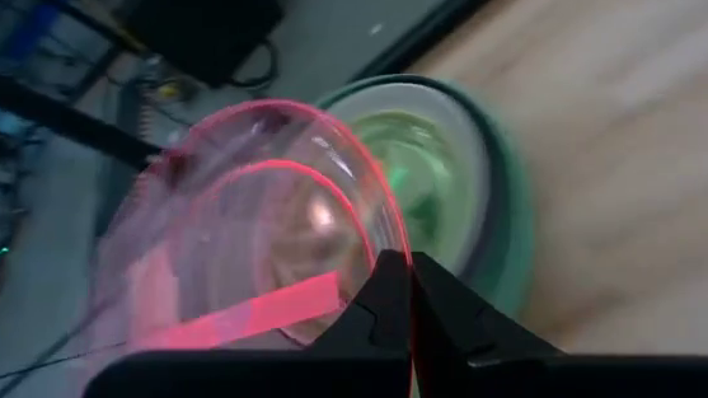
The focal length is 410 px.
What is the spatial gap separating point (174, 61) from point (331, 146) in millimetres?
2346

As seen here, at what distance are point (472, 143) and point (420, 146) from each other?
0.132ft

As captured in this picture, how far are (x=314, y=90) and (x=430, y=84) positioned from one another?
5.451 ft

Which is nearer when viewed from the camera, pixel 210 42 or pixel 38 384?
pixel 210 42

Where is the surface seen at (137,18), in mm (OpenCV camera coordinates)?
(-1023, -857, 2006)

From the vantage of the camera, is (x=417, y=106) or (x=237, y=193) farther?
(x=417, y=106)

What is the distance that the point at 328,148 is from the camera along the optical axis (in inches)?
5.91

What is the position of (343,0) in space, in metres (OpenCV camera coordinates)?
(-0.047, -0.954, 1.993)

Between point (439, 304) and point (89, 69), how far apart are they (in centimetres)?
473.8

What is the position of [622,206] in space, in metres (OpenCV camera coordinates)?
(0.155, 0.004, 0.228)

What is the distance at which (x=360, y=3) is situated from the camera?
1.91 meters

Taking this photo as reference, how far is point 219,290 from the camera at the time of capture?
0.490 feet

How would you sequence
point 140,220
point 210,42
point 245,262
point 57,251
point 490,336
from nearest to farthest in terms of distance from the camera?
point 490,336, point 245,262, point 140,220, point 210,42, point 57,251

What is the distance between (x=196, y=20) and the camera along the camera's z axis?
2098mm

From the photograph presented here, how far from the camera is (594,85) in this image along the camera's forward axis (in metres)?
0.26

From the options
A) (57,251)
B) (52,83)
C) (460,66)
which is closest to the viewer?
(460,66)

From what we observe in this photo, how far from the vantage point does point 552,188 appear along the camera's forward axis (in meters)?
0.26

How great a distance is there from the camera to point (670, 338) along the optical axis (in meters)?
0.20

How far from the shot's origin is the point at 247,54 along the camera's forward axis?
2.28m

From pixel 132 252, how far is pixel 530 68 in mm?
278

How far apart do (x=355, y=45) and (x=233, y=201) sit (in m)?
1.79

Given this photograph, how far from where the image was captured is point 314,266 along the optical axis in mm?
139

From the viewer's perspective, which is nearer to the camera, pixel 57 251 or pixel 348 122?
pixel 348 122
